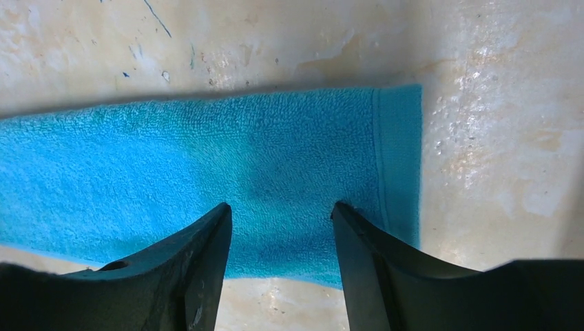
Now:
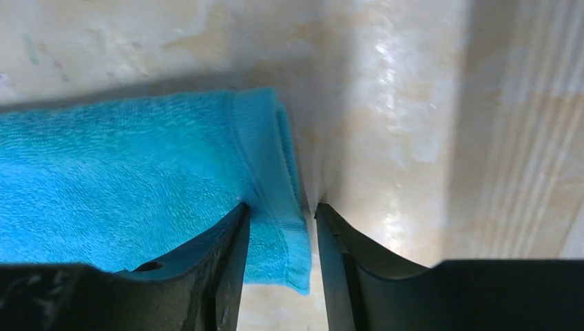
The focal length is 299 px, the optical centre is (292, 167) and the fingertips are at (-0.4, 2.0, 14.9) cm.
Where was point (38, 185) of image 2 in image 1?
[174, 165]
